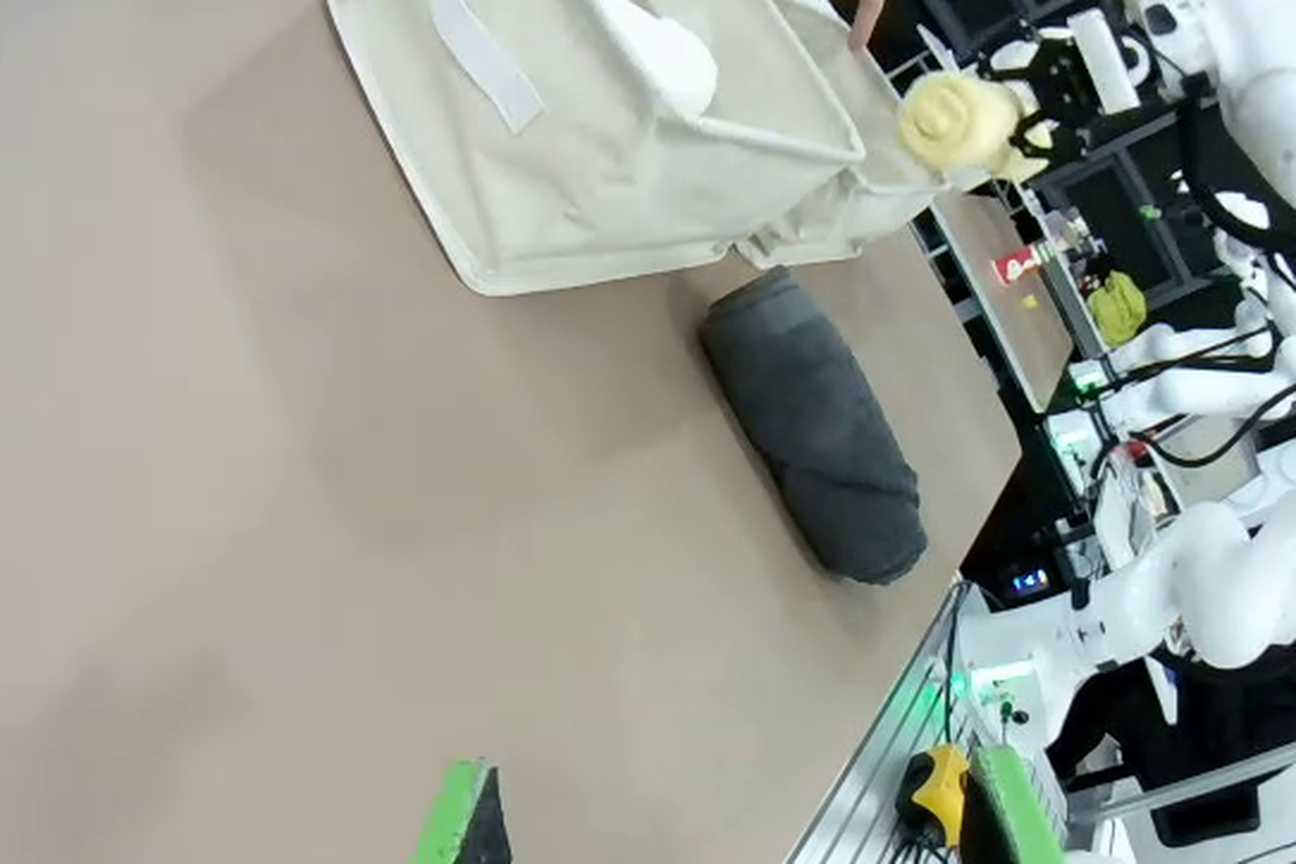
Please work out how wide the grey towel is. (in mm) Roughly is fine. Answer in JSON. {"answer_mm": 83}
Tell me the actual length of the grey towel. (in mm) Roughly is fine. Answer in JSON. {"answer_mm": 204}
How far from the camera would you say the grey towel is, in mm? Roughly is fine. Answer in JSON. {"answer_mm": 519}
